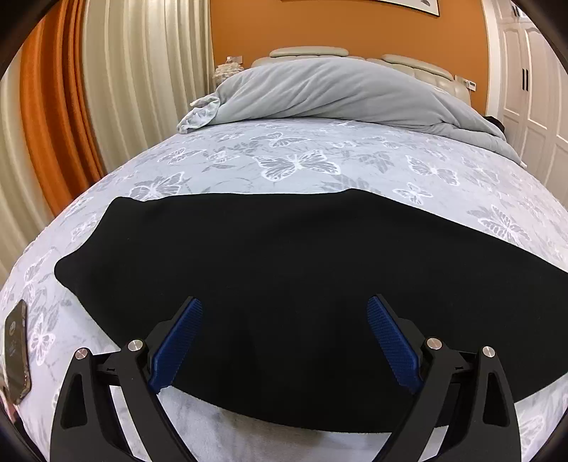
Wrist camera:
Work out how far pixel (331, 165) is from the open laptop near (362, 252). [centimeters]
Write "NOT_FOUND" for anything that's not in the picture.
NOT_FOUND
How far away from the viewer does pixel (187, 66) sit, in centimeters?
132.8 centimetres
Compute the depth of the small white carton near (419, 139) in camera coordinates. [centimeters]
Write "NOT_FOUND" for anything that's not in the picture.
NOT_FOUND
